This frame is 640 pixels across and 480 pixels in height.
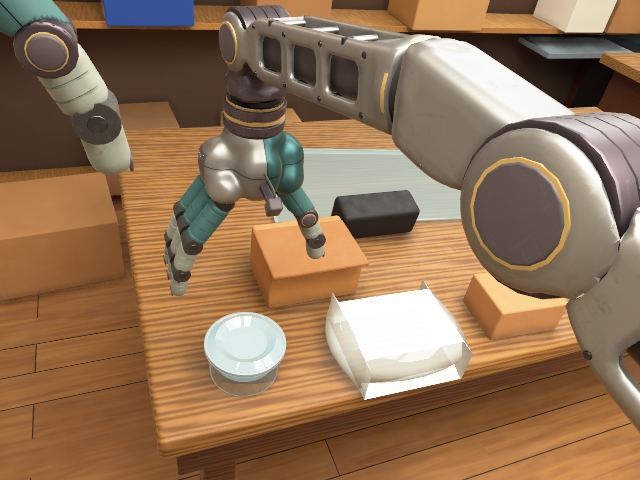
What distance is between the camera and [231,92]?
666 mm

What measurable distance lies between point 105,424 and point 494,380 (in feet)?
4.033

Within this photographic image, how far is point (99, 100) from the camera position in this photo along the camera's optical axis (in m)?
0.348

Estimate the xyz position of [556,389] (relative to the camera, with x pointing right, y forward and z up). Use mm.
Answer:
(919, 2053, -581)

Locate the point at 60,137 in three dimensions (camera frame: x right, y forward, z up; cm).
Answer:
(-126.4, 257.2, 49.9)

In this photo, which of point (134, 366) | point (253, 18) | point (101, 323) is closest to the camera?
point (253, 18)

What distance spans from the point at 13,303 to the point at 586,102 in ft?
11.269

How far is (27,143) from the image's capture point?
2534 mm

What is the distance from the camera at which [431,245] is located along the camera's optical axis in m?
1.442

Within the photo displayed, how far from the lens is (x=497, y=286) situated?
1.201 metres

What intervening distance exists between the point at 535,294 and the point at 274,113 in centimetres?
44.0

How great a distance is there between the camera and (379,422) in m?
1.840

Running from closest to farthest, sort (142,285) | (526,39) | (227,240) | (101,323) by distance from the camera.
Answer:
(142,285), (227,240), (101,323), (526,39)

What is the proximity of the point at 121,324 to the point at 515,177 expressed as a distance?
1.968 metres

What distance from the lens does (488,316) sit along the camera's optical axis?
1183mm

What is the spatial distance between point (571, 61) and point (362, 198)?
2741 mm

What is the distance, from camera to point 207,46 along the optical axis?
100.33 inches

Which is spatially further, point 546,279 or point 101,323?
point 101,323

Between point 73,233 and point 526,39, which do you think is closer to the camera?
point 73,233

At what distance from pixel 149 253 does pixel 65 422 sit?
80.5 cm

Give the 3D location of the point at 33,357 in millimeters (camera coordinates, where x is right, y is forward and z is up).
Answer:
(-1015, 1870, -416)

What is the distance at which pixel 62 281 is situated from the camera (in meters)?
2.108

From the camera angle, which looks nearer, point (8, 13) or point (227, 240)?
point (8, 13)
